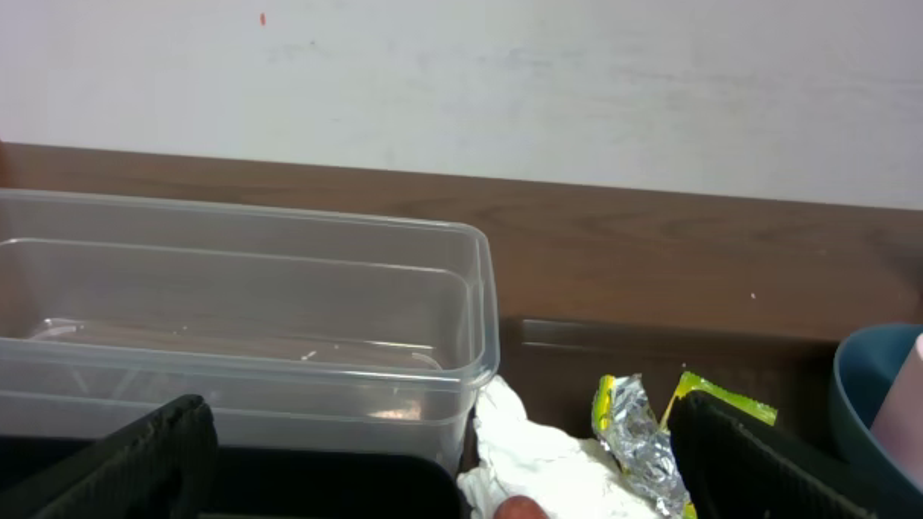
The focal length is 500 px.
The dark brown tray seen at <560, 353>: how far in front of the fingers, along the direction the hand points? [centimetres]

About 21 centimetres along the axis.

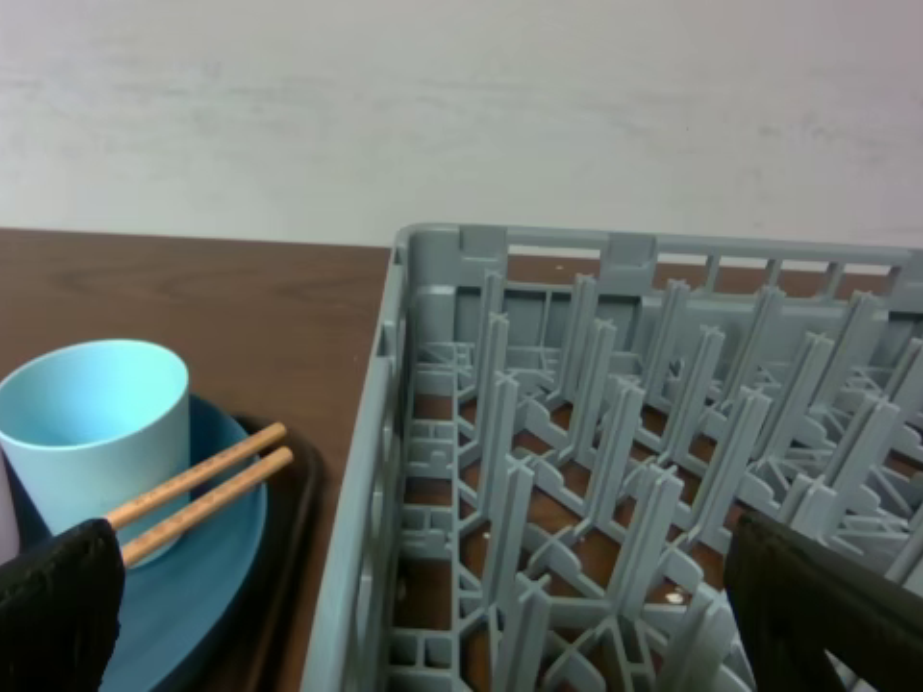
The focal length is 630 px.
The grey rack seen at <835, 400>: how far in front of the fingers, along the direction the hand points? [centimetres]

About 27 centimetres along the axis.

